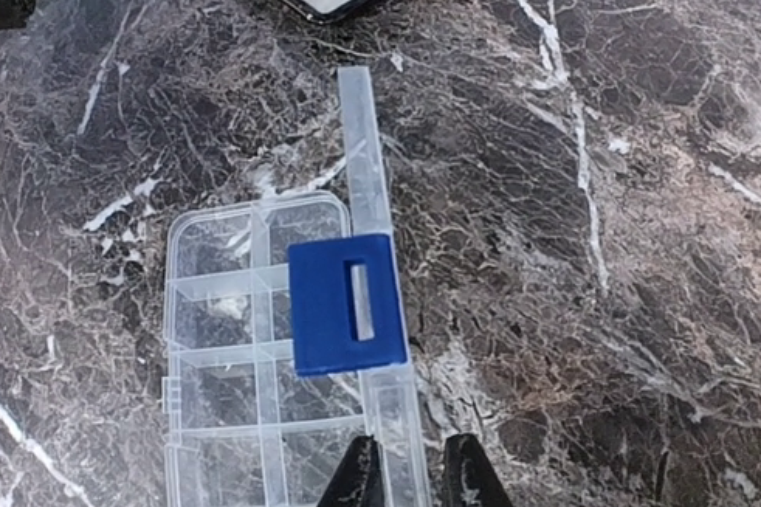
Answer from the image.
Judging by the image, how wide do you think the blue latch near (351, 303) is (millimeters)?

19 millimeters

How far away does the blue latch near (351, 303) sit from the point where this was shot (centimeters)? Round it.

9 centimeters

